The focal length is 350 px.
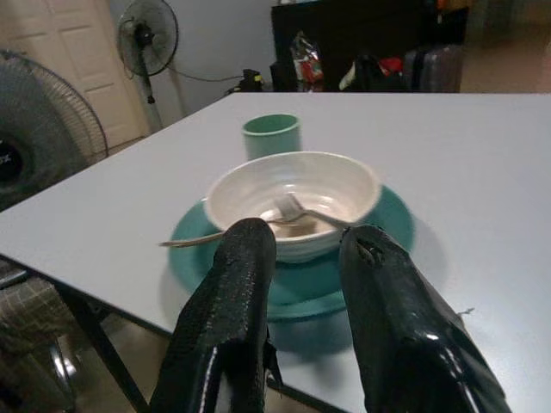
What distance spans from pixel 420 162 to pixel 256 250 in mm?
442

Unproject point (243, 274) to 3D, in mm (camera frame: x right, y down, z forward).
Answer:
(-7, 14, 70)

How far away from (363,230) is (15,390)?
1173mm

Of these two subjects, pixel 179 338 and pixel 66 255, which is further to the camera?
pixel 66 255

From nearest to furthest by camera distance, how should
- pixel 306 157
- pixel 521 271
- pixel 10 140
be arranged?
1. pixel 521 271
2. pixel 306 157
3. pixel 10 140

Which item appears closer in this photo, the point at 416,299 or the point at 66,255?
the point at 416,299

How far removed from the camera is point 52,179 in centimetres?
84.1

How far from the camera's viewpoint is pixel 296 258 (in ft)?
0.945

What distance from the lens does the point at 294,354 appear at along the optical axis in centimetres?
25.3

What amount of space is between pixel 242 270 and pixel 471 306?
25.8cm

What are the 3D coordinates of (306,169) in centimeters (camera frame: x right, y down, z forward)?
(3.0, -3.9, 36.8)

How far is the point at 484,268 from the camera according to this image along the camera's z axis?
0.297 m

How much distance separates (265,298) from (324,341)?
0.208 metres

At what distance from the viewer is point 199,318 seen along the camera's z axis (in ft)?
0.200

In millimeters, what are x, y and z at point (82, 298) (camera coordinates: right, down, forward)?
(-198, 92, 353)

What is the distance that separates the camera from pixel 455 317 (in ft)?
0.202

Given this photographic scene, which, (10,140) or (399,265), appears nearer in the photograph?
(399,265)

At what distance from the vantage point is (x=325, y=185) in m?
0.355

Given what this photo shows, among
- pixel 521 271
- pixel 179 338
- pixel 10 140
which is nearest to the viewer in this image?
pixel 179 338

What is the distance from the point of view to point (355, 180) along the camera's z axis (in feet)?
1.093

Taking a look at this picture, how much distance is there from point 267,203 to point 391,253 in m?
0.286

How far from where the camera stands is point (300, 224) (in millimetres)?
334

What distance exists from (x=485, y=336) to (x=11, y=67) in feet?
3.314
